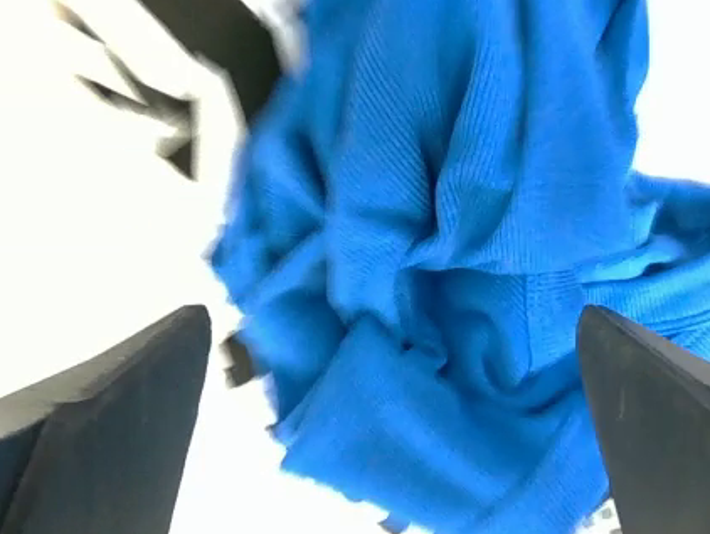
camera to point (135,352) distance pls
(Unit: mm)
117

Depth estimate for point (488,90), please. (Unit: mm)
176

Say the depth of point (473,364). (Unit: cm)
21.1

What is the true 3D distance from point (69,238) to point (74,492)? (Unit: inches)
9.3

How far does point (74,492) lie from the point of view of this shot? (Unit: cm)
9.2

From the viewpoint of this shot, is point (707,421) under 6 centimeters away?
No

